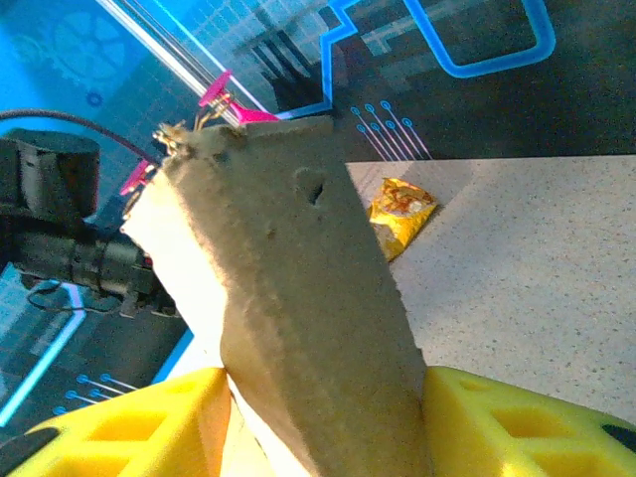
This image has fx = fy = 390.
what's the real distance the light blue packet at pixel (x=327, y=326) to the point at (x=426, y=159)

I can't find the light blue packet in this picture.

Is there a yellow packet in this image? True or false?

True.

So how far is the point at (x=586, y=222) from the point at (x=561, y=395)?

0.189 metres.

